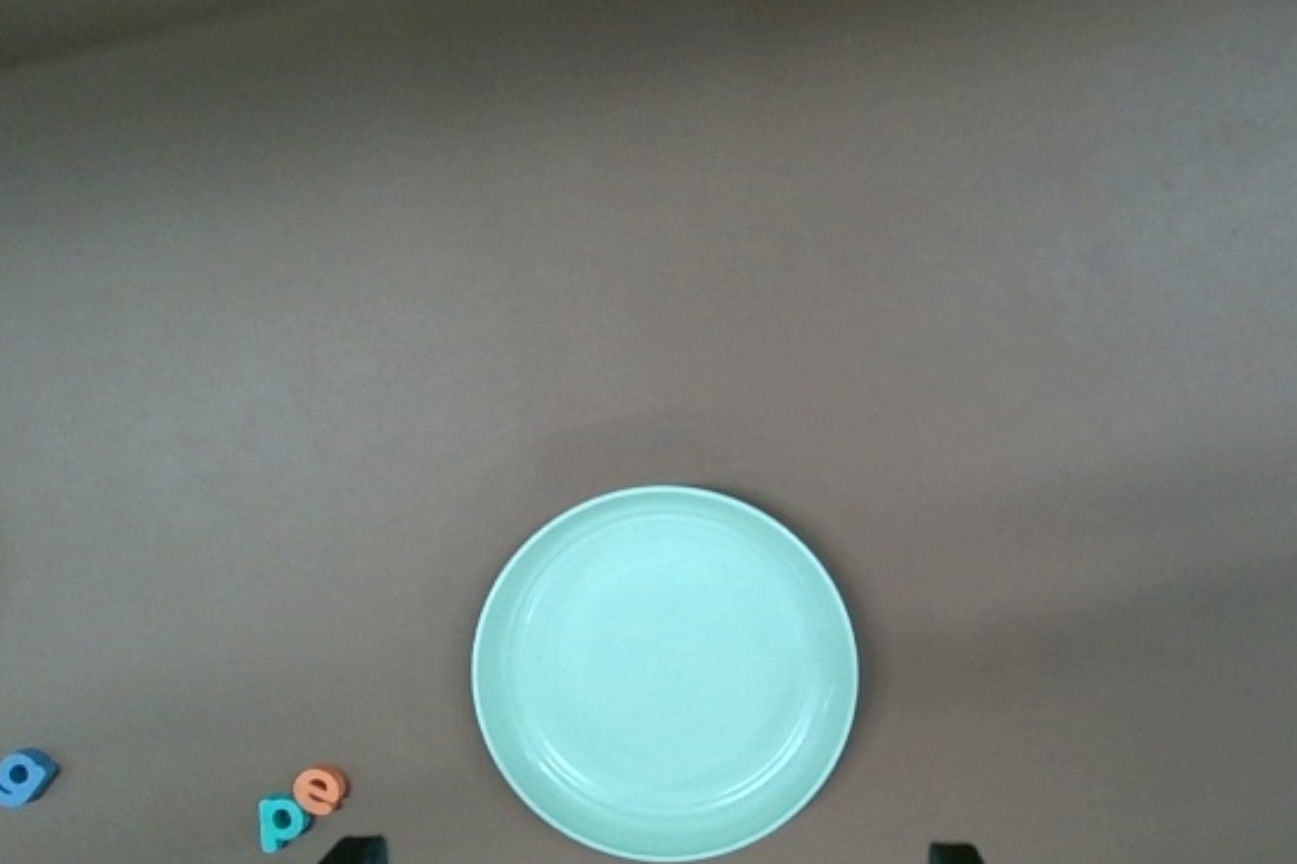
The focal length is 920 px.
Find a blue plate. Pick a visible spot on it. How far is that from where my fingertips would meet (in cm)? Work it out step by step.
Where the fingertips would meet: at (667, 862), depth ~ 16.4 cm
Blue plate: at (666, 656), depth ~ 49.1 cm
Ahead = object depth - fingertip depth = 49.1 - 16.4 = 32.7 cm
Right of the fingertips ~ -2.2 cm
Down from the fingertips ~ 0.8 cm
Total distance = sqrt(ahead**2 + right**2 + down**2) = sqrt(32.7**2 + (-2.2)**2 + 0.8**2) = 32.8 cm
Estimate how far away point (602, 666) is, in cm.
49.1
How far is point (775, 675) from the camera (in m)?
0.49
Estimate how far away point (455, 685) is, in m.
0.50
